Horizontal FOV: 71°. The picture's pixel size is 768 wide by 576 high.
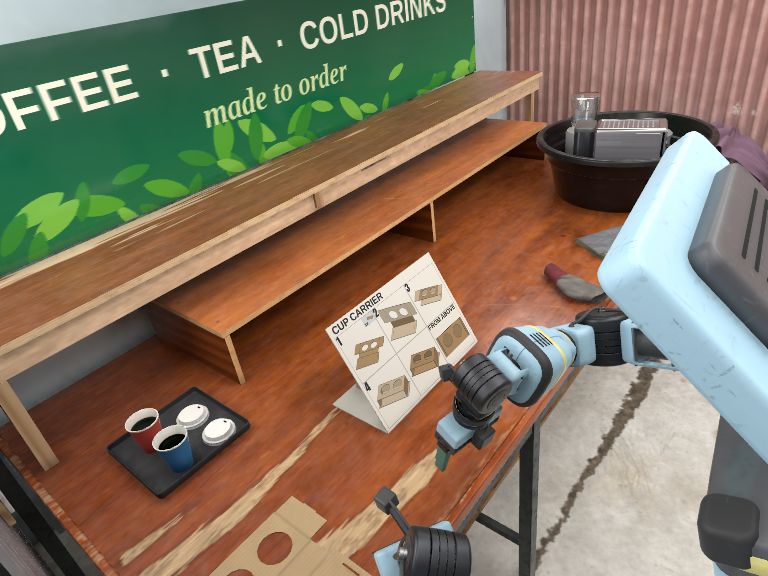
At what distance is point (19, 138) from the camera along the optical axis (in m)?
1.456

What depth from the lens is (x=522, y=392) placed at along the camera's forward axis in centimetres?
86.9

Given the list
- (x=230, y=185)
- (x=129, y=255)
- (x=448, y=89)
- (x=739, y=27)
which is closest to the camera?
(x=129, y=255)

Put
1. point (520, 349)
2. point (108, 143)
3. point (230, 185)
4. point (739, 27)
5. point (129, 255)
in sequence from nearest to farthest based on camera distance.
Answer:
1. point (520, 349)
2. point (129, 255)
3. point (108, 143)
4. point (230, 185)
5. point (739, 27)

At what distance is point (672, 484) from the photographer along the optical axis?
198.0 cm

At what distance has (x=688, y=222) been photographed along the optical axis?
1.491 ft

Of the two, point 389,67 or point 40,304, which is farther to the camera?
point 389,67

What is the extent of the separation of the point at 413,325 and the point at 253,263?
0.638 metres

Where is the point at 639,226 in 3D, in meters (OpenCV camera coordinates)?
(0.198, -0.048, 0.419)

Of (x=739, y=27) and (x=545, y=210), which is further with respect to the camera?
(x=739, y=27)

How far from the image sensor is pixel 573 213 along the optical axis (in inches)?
87.16

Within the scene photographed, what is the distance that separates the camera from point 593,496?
1.979 m

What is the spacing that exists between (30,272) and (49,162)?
0.315 m

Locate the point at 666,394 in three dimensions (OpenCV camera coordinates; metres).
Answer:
(1.231, 0.464, 2.354)

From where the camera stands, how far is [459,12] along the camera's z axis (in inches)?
110.95

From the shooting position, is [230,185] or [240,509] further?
[230,185]

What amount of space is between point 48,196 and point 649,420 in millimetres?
2325

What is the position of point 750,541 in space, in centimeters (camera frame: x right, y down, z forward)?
(29.2, 20.2, 43.0)

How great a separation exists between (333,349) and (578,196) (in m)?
1.247

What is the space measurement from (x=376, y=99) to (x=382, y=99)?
43 millimetres

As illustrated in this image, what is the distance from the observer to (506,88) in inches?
103.86

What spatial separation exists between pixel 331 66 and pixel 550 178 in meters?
1.128

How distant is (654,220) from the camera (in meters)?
0.425
